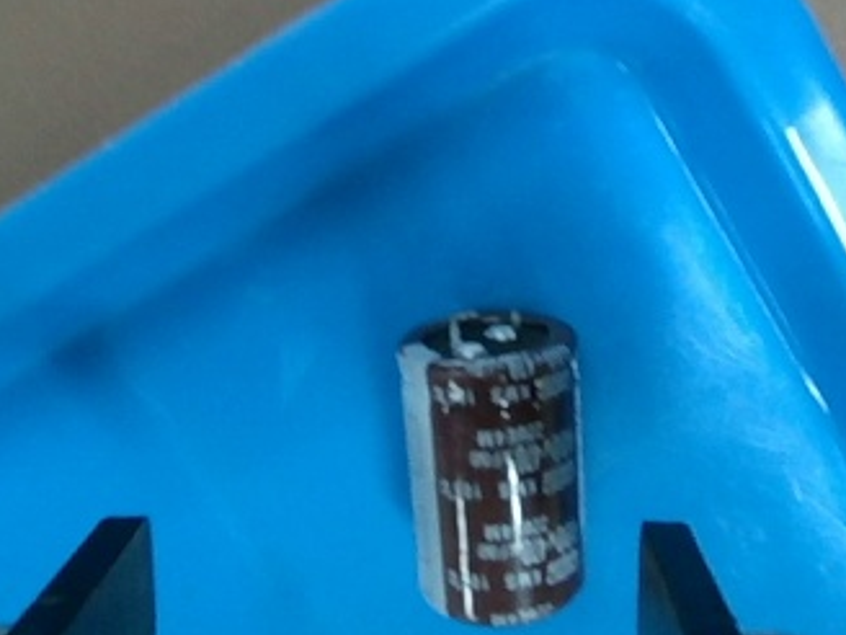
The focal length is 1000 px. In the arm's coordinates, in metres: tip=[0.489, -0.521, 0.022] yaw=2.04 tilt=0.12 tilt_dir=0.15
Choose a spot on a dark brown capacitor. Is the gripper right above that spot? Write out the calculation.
Dark brown capacitor: at (496, 465)
Where the gripper would land: (408, 507)
Gap right in the image ≈ 0.017 m
Gap up in the image ≈ 0.023 m
Image right, in the arm's axes = (cos(yaw), sin(yaw)) = (cos(2.04), sin(2.04)) = (-0.452, 0.892)
Image up, in the arm's axes = (-sin(yaw), cos(yaw)) = (-0.892, -0.452)
Move = gap right × image right + gap up × image up = 0.017 × (-0.452, 0.892) + 0.023 × (-0.892, -0.452) = (-0.028, 0.005) m
Target = tip + move = (0.489, -0.521) + (-0.028, 0.005) = (0.461, -0.516) m
Length of the move = √((-0.028)² + 0.005²) = 0.028 m
Lined up (within 0.02 m)? 0.028 ≥ 0.02, so no
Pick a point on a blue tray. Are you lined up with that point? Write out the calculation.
Blue tray: at (836, 174)
Where the gripper would land: (408, 507)
Gap right in the image ≈ 0.067 m
Gap up in the image ≈ 0.069 m
Image right, in the arm's axes = (cos(yaw), sin(yaw)) = (cos(2.04), sin(2.04)) = (-0.452, 0.892)
Image up, in the arm's axes = (-sin(yaw), cos(yaw)) = (-0.892, -0.452)
Move = gap right × image right + gap up × image up = 0.067 × (-0.452, 0.892) + 0.069 × (-0.892, -0.452) = (-0.092, 0.029) m
Target = tip + move = (0.489, -0.521) + (-0.092, 0.029) = (0.397, -0.492) m
Length of the move = √((-0.092)² + 0.029²) = 0.096 m
Lined up (within 0.02 m)? 0.096 ≥ 0.02, so no
